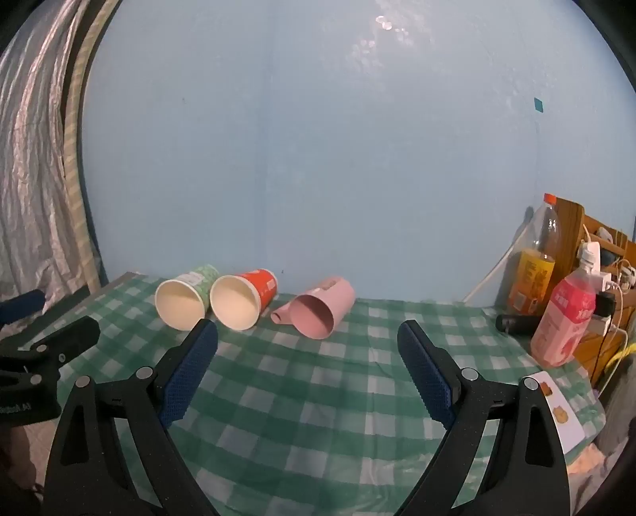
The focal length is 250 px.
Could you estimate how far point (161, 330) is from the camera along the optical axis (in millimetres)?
328

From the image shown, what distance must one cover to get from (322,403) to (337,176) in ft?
1.130

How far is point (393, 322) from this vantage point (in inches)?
16.38

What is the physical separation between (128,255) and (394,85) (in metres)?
0.683

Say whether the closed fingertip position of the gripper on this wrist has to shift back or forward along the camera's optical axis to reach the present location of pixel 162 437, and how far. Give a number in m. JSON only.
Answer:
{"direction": "back", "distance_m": 0.089}

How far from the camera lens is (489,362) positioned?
29.3 cm

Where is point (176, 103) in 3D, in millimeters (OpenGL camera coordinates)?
(-269, 319, -368)

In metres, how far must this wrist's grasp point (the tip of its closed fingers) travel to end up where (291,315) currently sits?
0.266

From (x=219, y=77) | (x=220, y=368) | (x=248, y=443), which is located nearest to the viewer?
(x=248, y=443)

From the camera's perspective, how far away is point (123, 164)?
0.413 meters

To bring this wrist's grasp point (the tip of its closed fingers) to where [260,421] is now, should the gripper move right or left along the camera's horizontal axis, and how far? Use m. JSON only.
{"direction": "left", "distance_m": 0.053}

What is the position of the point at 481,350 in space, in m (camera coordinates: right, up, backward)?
(0.291, -0.152, -0.323)

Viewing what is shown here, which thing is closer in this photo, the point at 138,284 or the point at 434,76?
the point at 434,76

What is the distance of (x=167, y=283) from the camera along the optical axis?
342mm

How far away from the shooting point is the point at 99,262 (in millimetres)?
498

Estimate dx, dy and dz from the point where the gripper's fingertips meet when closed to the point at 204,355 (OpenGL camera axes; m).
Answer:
(-0.044, -0.002, 0.042)

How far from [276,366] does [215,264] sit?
0.265m

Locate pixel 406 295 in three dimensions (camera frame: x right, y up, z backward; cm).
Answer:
(19.4, -7.0, -46.5)

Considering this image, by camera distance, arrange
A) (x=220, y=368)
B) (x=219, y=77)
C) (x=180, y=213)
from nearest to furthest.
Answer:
(x=220, y=368) → (x=219, y=77) → (x=180, y=213)

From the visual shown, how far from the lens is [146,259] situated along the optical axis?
0.489m

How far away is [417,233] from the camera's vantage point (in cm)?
41.6

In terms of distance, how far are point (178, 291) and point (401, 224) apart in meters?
0.402

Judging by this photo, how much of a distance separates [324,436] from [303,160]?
403 millimetres

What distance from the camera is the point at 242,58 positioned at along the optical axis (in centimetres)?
33.8

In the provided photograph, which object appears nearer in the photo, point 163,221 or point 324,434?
point 324,434

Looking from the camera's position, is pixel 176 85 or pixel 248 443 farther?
pixel 176 85

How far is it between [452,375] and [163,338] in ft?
1.221
